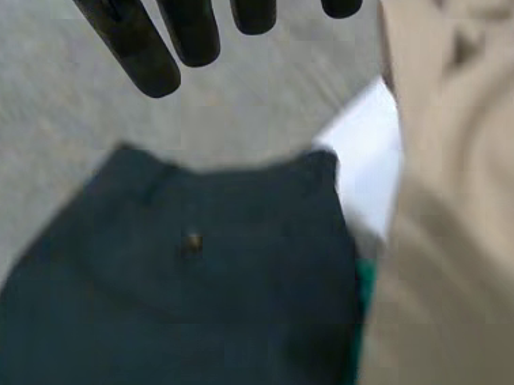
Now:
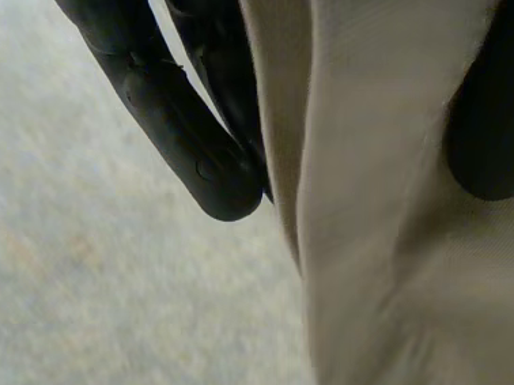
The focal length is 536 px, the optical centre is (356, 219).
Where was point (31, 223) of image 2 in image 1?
out of view
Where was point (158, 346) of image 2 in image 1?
[36, 89]
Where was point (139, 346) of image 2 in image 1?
[12, 91]
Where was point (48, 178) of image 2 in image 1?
out of view
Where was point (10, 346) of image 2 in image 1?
out of view
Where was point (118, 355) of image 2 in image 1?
out of view
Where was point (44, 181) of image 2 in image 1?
out of view
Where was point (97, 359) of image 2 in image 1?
out of view
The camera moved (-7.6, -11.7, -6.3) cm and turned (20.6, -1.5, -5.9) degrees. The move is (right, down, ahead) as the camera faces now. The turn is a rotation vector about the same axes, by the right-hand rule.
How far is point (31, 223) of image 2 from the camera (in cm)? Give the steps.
Same point in image 1: out of view, so can't triangulate
Depth: about 59.2 cm
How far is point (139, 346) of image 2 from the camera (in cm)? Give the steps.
Same point in image 1: (12, 91)
Lens distortion: small
Without the rotation = (12, 91) rotated by (-20.6, 1.5, 5.9) degrees = (46, 254)
Disparity in x = 46 - 139 = -93 px
Pixels from centre = 46 - 356 = -310 px
Depth = (focal length * move right - pixels from centre * move ahead) / disparity = (536 * (-7.6) - (-310) * (-6.3)) / (-93) = (-4073.6 - 1953) / (-93) = -6026.6 / (-93) = 64.8 cm
